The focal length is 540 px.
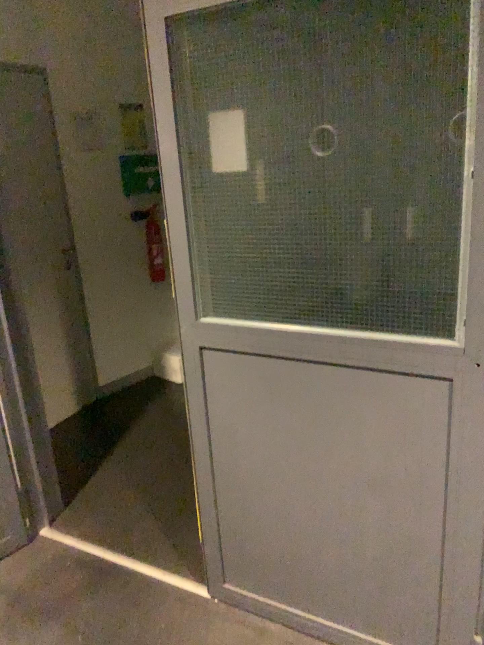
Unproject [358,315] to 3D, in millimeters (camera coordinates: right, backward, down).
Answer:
(295, -1360, -1)

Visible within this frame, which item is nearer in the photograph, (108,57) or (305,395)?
(305,395)

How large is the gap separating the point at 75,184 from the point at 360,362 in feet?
8.15

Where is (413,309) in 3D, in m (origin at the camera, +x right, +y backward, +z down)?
(0.41, -1.29, -0.01)

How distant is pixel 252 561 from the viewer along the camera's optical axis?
1.76 meters

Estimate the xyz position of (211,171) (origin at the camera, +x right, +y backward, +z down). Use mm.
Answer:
(-77, -1431, -383)

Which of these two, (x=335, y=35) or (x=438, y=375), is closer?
(x=335, y=35)

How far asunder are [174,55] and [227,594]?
5.60 ft

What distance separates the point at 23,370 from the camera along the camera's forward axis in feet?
7.18

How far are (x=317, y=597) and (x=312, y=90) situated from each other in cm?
146

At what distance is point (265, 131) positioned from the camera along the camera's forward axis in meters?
1.33

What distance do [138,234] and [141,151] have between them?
1.82 feet

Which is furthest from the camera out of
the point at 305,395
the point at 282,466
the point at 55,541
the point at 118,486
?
the point at 118,486

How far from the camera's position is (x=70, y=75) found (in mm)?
3133

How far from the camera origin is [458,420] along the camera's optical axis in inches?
50.6

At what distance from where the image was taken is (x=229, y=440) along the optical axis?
1649 mm

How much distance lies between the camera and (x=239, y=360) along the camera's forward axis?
154cm

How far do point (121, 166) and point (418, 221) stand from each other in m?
2.71

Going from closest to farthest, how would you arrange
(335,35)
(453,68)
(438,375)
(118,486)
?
1. (453,68)
2. (335,35)
3. (438,375)
4. (118,486)

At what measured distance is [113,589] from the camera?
1.99 m

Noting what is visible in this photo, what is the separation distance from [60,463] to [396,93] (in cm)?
209

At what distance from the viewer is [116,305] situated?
12.0 ft

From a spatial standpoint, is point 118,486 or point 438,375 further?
point 118,486
